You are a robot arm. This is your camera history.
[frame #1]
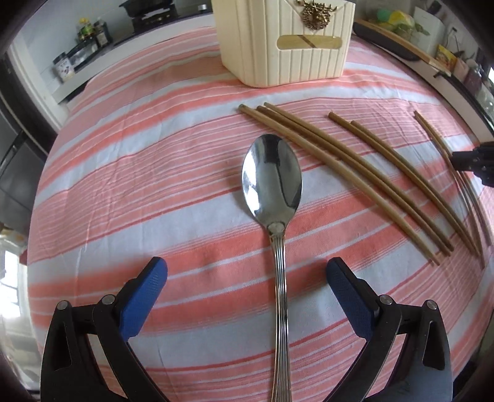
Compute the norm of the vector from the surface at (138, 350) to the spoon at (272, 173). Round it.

About 16 cm

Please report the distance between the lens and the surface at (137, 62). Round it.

About 31 cm

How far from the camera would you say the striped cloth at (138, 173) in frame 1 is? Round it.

About 15 cm

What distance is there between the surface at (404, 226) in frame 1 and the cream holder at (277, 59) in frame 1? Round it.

About 20 cm

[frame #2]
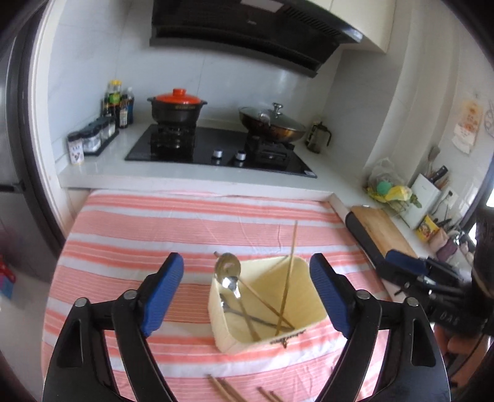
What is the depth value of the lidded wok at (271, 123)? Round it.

About 67 cm

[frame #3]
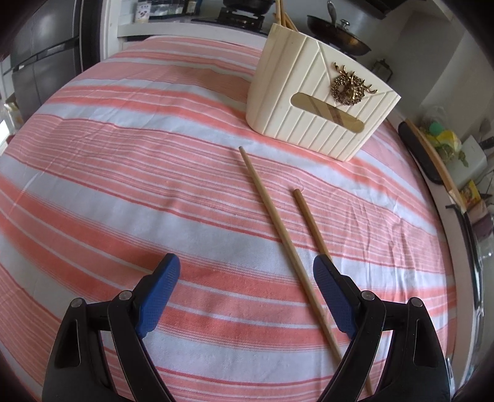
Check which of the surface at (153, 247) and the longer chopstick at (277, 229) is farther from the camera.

The longer chopstick at (277, 229)

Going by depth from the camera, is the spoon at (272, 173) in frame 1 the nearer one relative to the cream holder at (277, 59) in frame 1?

Yep

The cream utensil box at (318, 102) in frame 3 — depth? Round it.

About 17 cm

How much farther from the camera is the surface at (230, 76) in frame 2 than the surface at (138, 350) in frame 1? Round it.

77 cm

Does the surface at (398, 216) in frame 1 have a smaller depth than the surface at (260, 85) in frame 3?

Yep

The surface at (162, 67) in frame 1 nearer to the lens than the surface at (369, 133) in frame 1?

Nope

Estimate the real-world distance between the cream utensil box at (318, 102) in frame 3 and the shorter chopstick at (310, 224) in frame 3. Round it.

About 12 cm

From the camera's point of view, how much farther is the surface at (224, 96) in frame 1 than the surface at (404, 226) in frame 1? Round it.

About 8 cm

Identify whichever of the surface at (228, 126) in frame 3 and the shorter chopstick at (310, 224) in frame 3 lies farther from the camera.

The surface at (228, 126) in frame 3

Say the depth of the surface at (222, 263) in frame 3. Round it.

About 13 cm

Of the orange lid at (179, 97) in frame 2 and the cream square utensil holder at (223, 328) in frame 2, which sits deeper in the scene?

The orange lid

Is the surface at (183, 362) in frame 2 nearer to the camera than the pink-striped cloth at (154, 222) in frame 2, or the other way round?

The surface at (183, 362) in frame 2

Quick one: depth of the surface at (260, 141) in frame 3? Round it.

About 20 cm

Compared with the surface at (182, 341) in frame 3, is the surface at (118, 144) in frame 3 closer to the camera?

Nope

